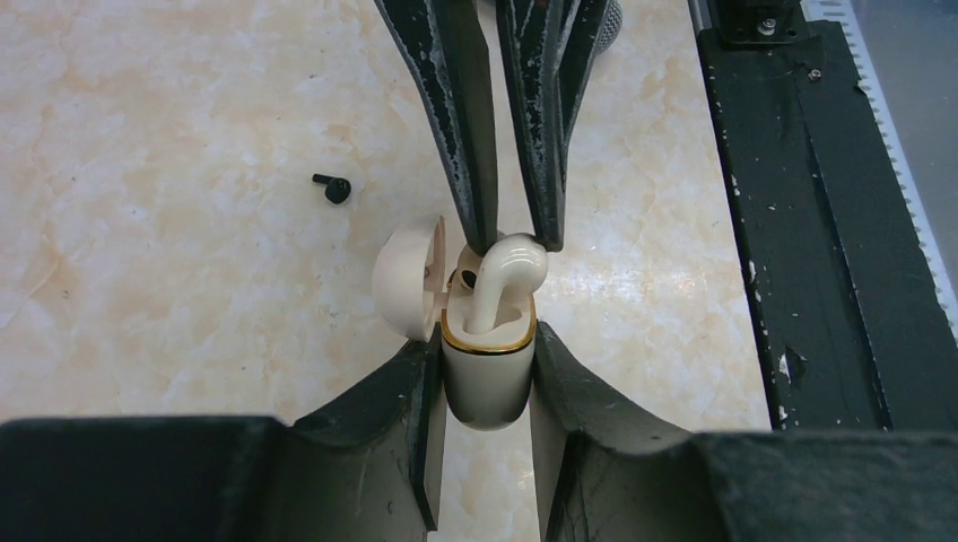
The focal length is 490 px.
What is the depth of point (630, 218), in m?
0.33
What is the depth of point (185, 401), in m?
0.29
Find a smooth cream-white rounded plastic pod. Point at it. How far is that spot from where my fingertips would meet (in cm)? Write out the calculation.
Where the fingertips would meet: pixel (486, 334), depth ≈ 14.9 cm
Smooth cream-white rounded plastic pod: pixel (487, 355), depth ≈ 10.5 cm
Forward = object depth − fingertip depth = 10.5 − 14.9 = -4.4 cm
Right of the fingertips ≈ 0.0 cm
Down from the fingertips ≈ -0.1 cm
Distance = √(forward² + right² + down²) = √((-4.4)² + 0.0² + (-0.1)²) = 4.4 cm
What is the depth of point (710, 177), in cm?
34.6
